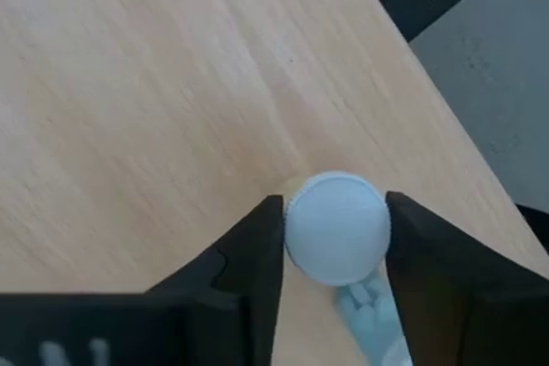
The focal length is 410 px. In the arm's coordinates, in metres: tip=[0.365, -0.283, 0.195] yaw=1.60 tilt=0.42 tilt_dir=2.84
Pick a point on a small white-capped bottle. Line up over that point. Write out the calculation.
Small white-capped bottle: pixel (337, 227)
Where the gripper would land: (328, 213)
Offset right in the picture ≈ -0.002 m
Offset up in the picture ≈ -0.001 m
Picture right, in the arm's axes = (cos(yaw), sin(yaw)) = (cos(1.60), sin(1.60)) = (-0.029, 1.000)
Picture up, in the arm's axes = (-sin(yaw), cos(yaw)) = (-1.000, -0.029)
Move = offset right × picture right + offset up × picture up = -0.002 × (-0.029, 1.000) + (-0.001) × (-1.000, -0.029) = (0.001, -0.002) m
Goal = tip + move = (0.365, -0.283) + (0.001, -0.002) = (0.366, -0.285) m
Distance to move = √(0.001² + (-0.002)²) = 0.002 m
Lined up already (within 0.02 m)? 0.002 < 0.02, so yes
